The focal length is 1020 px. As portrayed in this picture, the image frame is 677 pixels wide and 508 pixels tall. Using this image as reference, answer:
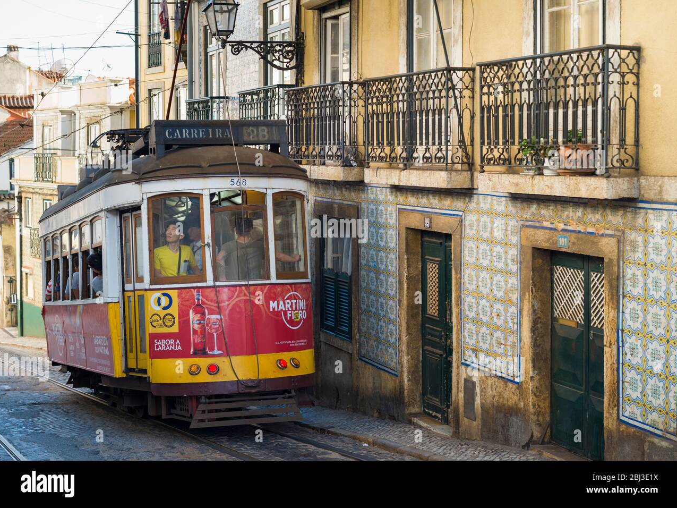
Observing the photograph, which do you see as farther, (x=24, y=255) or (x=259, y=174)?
(x=24, y=255)

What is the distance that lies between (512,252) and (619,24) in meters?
2.59

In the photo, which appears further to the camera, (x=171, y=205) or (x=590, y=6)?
(x=171, y=205)

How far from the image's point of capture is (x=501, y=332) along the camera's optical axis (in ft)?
34.6

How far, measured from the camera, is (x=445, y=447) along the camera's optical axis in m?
10.9

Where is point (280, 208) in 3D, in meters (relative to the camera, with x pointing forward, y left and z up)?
(11.21, 0.64, 0.50)

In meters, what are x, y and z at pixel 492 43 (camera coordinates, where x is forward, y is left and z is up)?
(10.77, -1.62, 2.21)

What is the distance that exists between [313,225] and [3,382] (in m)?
7.36

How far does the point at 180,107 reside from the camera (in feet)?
92.1

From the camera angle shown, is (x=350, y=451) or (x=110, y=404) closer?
(x=350, y=451)

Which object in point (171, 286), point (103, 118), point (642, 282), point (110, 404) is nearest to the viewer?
point (642, 282)

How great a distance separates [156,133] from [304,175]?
1704 mm

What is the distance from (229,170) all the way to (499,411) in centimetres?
380

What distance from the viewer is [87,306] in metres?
12.8

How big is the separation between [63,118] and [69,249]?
81.3 feet

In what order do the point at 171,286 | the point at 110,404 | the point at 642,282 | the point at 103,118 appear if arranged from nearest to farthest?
the point at 642,282 → the point at 171,286 → the point at 110,404 → the point at 103,118

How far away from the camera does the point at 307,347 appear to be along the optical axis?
11.3m

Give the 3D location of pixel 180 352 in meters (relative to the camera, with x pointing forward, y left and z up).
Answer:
(10.76, 1.66, -1.03)

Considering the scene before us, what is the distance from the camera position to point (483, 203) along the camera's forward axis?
35.5 feet

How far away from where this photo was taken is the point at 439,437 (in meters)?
11.6

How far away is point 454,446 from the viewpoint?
10882 millimetres

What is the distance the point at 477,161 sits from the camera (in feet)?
36.1

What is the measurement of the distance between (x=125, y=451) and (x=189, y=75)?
43.9 feet
